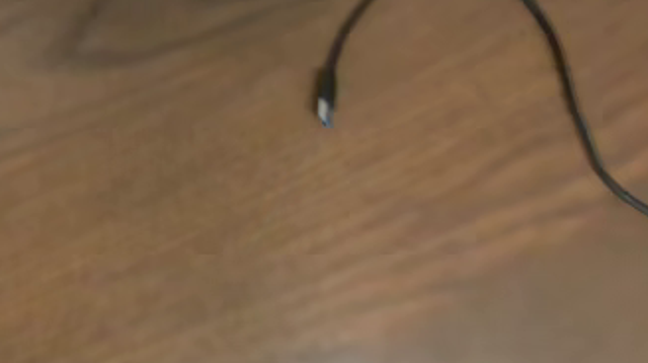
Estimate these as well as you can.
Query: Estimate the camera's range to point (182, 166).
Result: ~39.5 cm
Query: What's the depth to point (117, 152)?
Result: ~39.4 cm
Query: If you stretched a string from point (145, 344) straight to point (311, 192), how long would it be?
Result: ~13.8 cm
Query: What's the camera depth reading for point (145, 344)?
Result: ~37.4 cm
